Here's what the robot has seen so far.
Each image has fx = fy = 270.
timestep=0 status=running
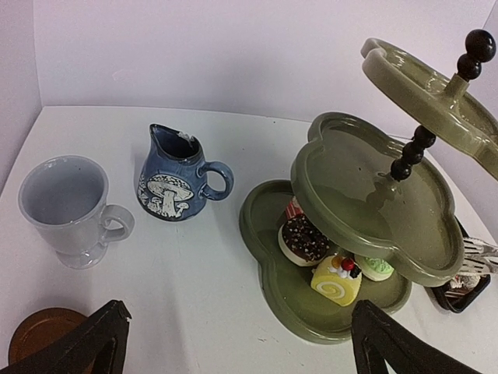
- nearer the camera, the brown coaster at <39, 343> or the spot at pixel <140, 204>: The brown coaster at <39, 343>
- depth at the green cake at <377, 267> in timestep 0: 31.0cm
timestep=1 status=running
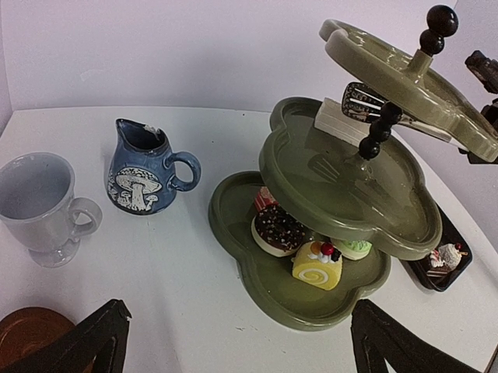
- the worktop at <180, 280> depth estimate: 26.6cm
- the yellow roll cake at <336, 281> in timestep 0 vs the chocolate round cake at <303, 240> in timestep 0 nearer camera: The yellow roll cake
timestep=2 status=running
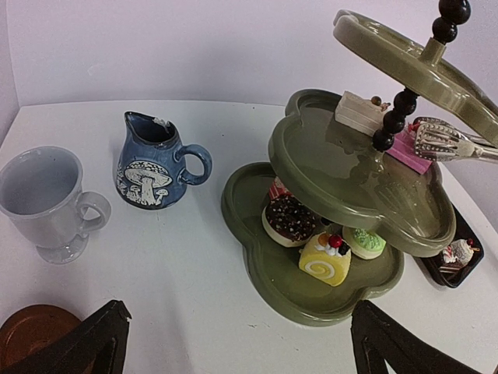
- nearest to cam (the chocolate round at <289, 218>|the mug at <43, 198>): The mug
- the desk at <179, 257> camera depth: 27.6cm
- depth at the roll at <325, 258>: 27.3cm
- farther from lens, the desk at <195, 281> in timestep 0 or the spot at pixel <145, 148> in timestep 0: The spot at pixel <145, 148> in timestep 0
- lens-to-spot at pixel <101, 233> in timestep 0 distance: 22.2cm
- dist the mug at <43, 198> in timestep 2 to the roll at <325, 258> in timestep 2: 30.5cm
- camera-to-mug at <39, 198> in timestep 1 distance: 21.8cm
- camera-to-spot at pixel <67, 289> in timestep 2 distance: 21.1cm
